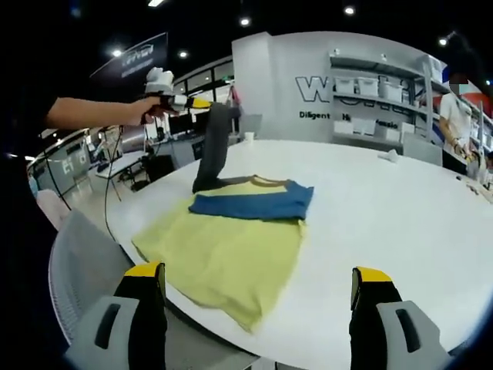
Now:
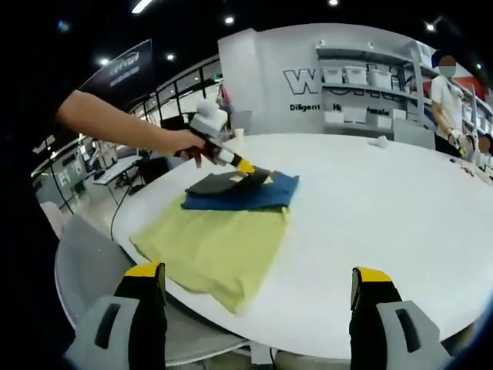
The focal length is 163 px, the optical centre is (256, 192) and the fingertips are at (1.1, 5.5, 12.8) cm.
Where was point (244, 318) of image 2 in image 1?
[260, 337]
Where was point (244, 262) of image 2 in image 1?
[260, 277]
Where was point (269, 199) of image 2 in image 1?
[284, 209]
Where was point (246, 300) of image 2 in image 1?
[263, 319]
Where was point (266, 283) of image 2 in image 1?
[283, 300]
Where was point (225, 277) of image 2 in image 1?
[239, 292]
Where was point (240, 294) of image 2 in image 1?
[257, 313]
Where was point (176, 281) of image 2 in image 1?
[183, 293]
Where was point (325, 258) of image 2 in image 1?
[342, 275]
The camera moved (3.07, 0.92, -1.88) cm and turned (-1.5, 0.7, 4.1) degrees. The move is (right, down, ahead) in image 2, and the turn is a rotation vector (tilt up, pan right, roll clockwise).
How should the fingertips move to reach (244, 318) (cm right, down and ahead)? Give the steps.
Same point in image 1: (260, 337)
Lens distortion: too large to triangulate
Depth ≈ 16.6 cm
Right of the camera ≈ -1.5 cm
Down from the camera ≈ 16.4 cm
Offset = (right, down, depth) - fingertips = (-1.5, 16.4, 16.6) - (1.1, 5.5, 12.8) = (-2.6, 10.9, 3.8) cm
Would the fingertips close on that exact spot? no
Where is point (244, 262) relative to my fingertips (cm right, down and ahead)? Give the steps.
Same point in image 1: (260, 277)
Lens distortion: too large to triangulate
Depth ≈ 24.9 cm
Right of the camera ≈ -1.9 cm
Down from the camera ≈ 11.4 cm
Offset = (right, down, depth) - fingertips = (-1.9, 11.4, 24.9) - (1.1, 5.5, 12.8) = (-3.0, 5.9, 12.1) cm
Would the fingertips close on that exact spot? no
